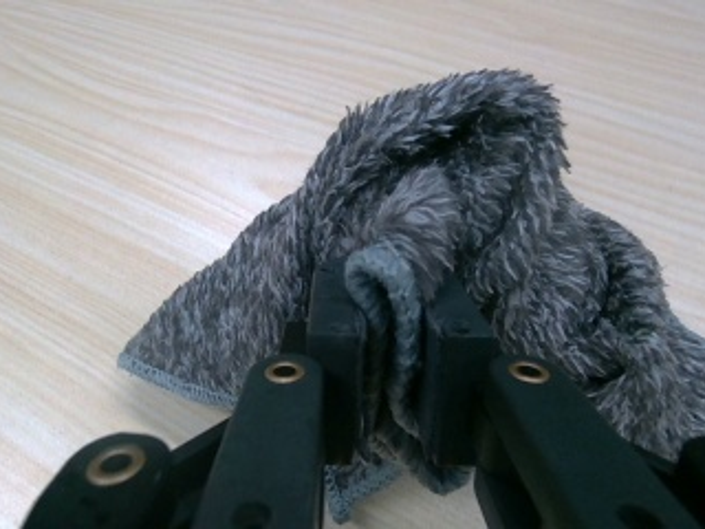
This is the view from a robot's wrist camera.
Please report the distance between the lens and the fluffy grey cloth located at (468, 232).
10.0 cm
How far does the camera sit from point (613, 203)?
21.2 cm
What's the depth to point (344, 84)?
25.9 cm
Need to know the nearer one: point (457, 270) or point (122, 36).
point (457, 270)
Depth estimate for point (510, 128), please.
9.8 cm
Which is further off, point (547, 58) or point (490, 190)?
point (547, 58)
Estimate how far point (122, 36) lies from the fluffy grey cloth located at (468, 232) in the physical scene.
28.2 cm
